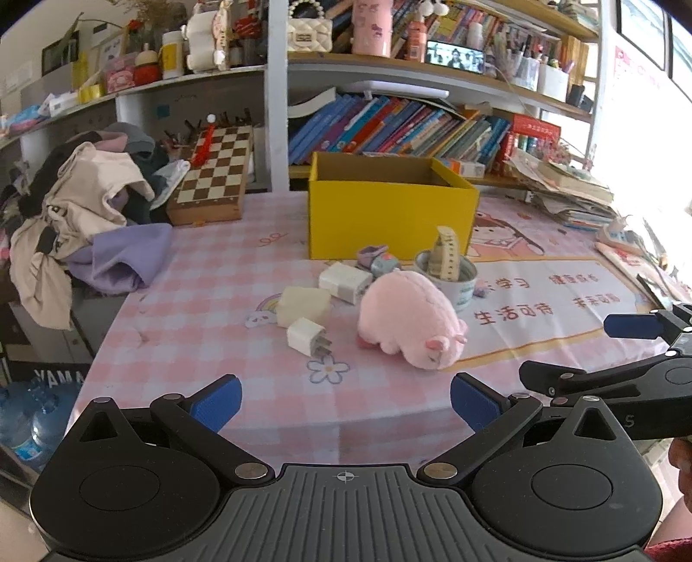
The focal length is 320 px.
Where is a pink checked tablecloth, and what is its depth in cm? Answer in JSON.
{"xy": [208, 276], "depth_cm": 42.1}
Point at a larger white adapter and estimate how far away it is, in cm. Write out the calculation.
Pixel: (344, 282)
Endpoints: (337, 298), (351, 265)
Size in the image = √((351 − 337)² + (298 − 265)²) = 36 px
Real size ≈ 4.5 cm
Depth = focal length × real size ÷ size in the image = 320 × 4.5 ÷ 36 = 40.0 cm
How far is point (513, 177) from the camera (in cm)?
85.0
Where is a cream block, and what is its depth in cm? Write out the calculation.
Pixel: (302, 305)
Endpoints: (275, 307), (329, 307)
Size in the image = 329 − 275 = 54 px
Real size ≈ 5.8 cm
Depth = focal length × real size ÷ size in the image = 320 × 5.8 ÷ 54 = 34.4 cm
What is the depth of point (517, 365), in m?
0.310
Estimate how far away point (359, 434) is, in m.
0.269
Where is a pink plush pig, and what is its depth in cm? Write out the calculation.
Pixel: (411, 317)
Endpoints: (362, 296), (467, 340)
Size in the image = √((467 − 362)² + (340 − 296)²) = 114 px
Real size ≈ 10.8 cm
Depth = focal length × real size ÷ size in the image = 320 × 10.8 ÷ 114 = 30.3 cm
